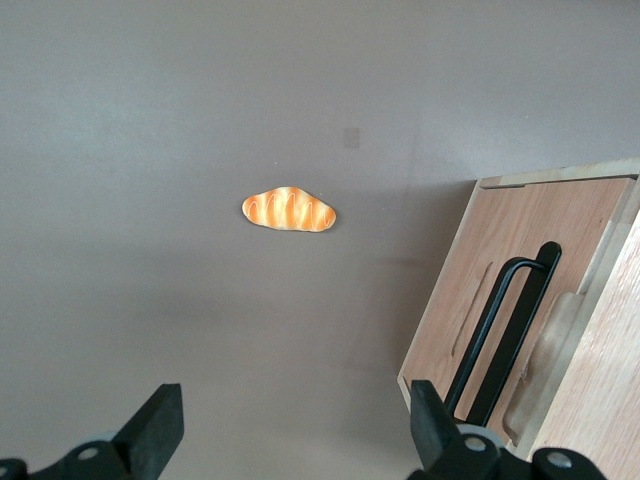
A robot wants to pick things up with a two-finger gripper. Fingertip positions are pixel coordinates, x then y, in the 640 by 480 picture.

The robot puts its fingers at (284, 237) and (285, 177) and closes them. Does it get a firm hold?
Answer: Yes

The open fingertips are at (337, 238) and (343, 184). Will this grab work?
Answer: No

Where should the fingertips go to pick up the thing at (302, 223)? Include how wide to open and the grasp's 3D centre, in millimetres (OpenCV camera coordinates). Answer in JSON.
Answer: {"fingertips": [[288, 234], [292, 180]], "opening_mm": 81, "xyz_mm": [-49, -57, 581]}

